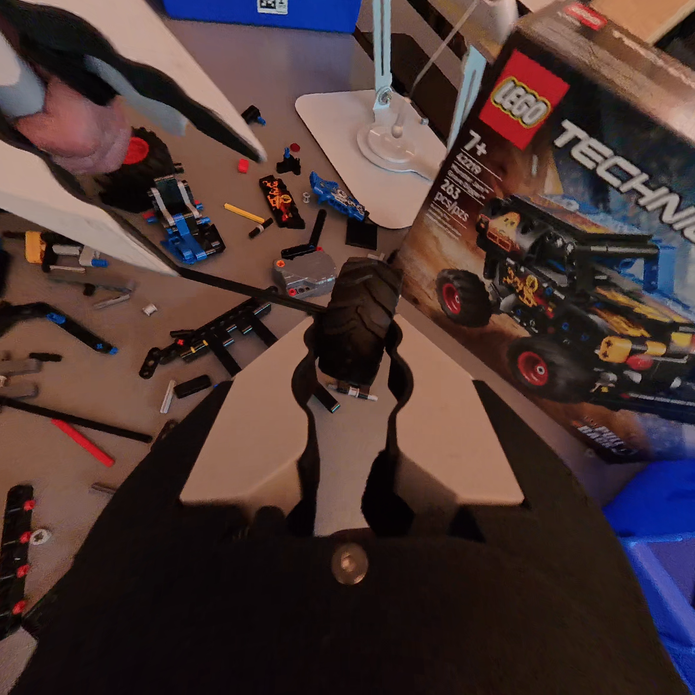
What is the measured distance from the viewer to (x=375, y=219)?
332 millimetres

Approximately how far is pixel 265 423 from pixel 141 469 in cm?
2.7

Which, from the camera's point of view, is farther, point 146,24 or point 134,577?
point 146,24

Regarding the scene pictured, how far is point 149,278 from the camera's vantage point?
25.6cm

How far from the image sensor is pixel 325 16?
456mm

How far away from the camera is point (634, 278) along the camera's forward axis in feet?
0.543

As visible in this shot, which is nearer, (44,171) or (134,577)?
(134,577)

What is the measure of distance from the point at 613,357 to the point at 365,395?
0.555ft

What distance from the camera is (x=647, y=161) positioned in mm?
135

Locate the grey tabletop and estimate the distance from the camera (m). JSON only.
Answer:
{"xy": [263, 75], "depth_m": 0.398}

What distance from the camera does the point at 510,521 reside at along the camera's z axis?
0.191 feet

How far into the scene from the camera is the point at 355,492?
0.222 m

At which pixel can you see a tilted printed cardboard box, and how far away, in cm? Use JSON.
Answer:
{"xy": [565, 256], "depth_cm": 18.1}

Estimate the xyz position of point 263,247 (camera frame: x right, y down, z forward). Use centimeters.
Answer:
(-7.7, -9.2, 29.2)

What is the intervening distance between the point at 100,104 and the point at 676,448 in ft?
1.321

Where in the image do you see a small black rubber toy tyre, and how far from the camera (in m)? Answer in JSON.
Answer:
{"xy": [357, 317], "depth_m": 0.116}

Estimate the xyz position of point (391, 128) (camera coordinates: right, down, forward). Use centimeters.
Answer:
(5.6, -27.2, 38.8)

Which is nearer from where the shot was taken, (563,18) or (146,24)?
(146,24)

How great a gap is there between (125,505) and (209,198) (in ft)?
1.006

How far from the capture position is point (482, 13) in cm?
19.6
